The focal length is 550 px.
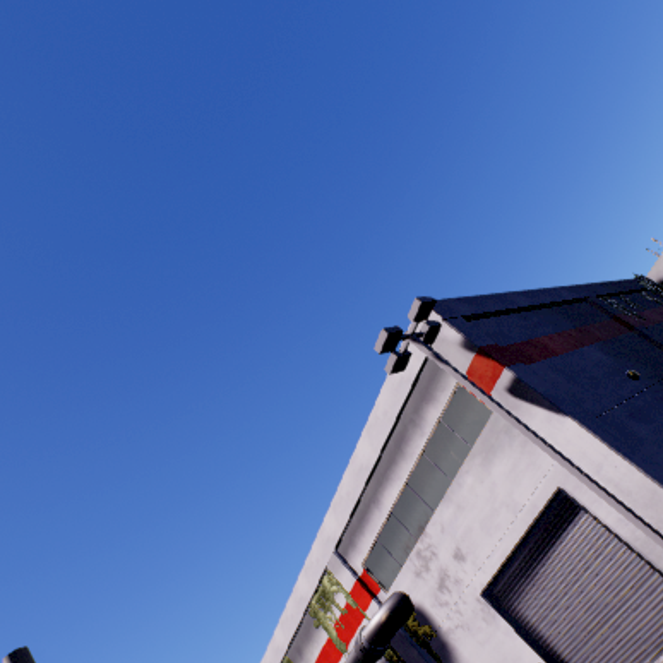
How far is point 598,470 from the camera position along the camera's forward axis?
1311 cm

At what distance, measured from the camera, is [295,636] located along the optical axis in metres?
24.5

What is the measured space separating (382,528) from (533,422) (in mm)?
7996

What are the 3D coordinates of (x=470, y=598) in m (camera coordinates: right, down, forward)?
(4.59, 8.79, 16.82)

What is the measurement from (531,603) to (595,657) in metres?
2.18

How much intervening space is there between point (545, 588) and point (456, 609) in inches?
139

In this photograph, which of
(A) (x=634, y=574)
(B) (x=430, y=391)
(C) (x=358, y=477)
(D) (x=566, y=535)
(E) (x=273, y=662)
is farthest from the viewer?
(E) (x=273, y=662)

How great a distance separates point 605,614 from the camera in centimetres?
1377

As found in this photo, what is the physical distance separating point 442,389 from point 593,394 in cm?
456

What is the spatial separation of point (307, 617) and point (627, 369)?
1711cm

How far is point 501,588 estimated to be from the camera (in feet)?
53.3

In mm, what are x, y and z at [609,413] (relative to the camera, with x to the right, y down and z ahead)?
(8099, 2398, 14908)

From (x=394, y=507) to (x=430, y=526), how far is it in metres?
1.73

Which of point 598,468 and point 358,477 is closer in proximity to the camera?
point 598,468

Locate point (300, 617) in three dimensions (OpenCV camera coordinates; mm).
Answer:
(-1277, 12744, 23556)

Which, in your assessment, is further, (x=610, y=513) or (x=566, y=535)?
(x=566, y=535)

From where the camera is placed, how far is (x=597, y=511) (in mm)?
13429

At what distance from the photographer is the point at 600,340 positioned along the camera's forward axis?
65.8ft

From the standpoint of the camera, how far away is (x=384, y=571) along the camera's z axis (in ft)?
65.1

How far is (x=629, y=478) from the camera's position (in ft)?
41.2

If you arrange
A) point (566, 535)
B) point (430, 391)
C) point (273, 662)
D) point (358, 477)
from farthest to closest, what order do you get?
point (273, 662)
point (358, 477)
point (430, 391)
point (566, 535)

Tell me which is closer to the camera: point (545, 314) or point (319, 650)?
point (545, 314)

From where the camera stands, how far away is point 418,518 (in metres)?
18.3
